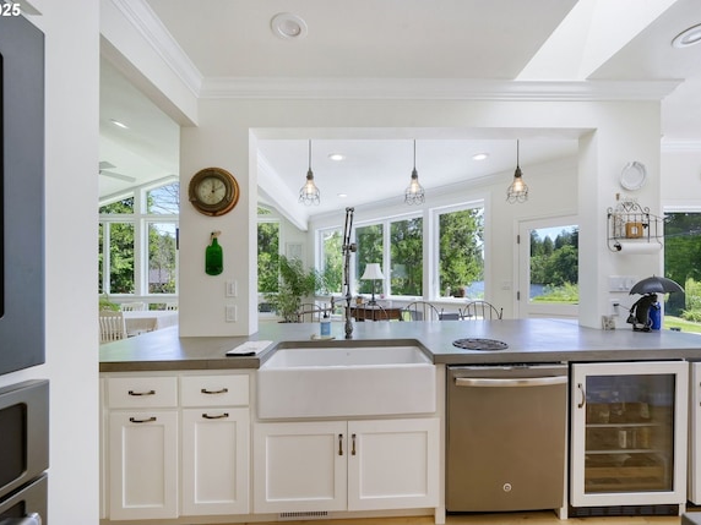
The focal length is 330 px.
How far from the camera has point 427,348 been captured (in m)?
1.89

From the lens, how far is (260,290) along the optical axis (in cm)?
784

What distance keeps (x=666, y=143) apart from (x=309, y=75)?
376 centimetres

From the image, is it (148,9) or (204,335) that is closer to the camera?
(148,9)

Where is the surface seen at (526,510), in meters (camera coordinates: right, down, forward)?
(0.97, 1.37, 1.82)

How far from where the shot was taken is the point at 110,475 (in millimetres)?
1671

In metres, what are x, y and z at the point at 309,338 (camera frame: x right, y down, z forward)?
(-0.27, 0.50, 2.18)

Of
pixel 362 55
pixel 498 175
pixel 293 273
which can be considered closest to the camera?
pixel 362 55

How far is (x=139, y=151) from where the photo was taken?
464 cm

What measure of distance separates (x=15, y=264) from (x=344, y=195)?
5580 millimetres

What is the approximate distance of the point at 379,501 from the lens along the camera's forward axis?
1734 millimetres

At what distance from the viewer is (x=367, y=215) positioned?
6.59m

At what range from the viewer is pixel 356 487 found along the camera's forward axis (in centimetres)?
173

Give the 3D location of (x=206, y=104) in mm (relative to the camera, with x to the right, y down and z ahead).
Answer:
(-984, -1083, 2301)

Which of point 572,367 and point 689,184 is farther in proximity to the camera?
point 689,184

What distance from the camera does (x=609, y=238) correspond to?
7.64 feet

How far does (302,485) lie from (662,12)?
3.04 meters

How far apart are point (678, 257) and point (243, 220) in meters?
4.49

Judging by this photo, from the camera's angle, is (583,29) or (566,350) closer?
(566,350)

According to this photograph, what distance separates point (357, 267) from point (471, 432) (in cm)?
543

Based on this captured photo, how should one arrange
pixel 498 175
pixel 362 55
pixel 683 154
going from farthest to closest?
pixel 498 175 → pixel 683 154 → pixel 362 55

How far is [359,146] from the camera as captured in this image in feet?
11.8

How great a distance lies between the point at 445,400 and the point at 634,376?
3.52 ft
